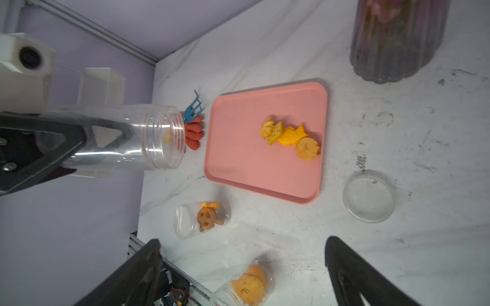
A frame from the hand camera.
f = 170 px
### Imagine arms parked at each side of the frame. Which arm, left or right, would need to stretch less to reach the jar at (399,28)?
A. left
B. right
B

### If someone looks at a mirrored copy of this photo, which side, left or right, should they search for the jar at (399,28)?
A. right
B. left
B

